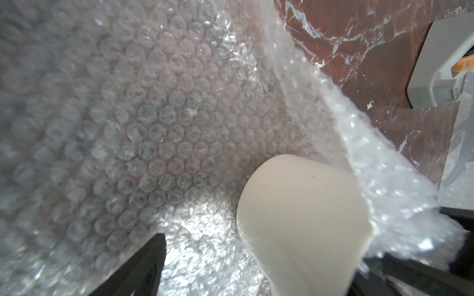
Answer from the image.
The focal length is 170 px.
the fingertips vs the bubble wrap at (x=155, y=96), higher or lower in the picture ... lower
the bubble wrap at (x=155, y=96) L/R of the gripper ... left
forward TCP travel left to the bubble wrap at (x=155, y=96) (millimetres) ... 33
